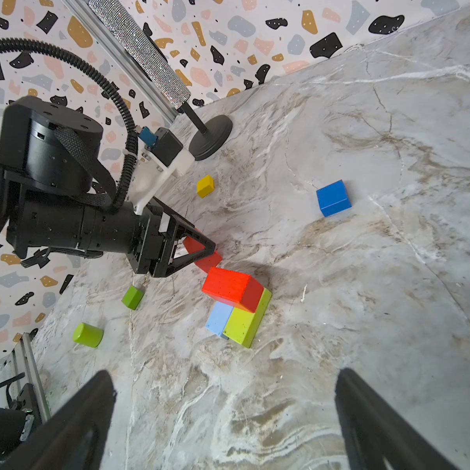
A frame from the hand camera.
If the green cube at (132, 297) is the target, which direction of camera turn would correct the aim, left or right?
left

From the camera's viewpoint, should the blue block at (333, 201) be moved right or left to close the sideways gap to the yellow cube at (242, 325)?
left

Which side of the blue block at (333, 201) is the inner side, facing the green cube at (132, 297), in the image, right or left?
left

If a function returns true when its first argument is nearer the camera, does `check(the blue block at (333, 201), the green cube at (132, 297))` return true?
yes

